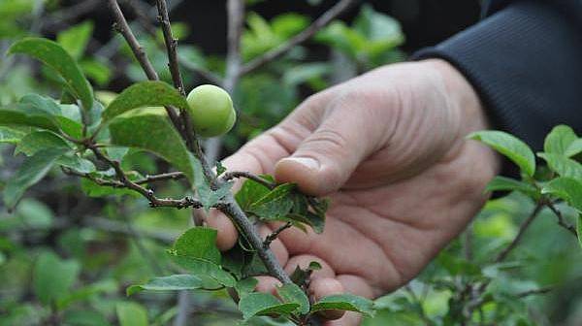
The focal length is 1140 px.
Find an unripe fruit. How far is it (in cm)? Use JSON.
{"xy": [210, 111], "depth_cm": 51.8}
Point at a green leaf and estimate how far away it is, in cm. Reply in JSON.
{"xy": [145, 98], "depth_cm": 47.4}
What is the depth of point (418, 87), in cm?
77.2
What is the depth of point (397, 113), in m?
0.733
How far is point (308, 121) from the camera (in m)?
0.731
